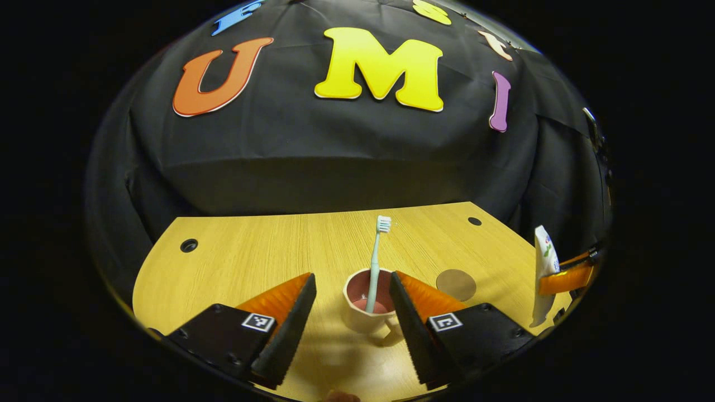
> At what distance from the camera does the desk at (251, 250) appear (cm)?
34.4
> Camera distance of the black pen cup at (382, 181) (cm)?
Not in view
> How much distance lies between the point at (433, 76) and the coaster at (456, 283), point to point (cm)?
62.6
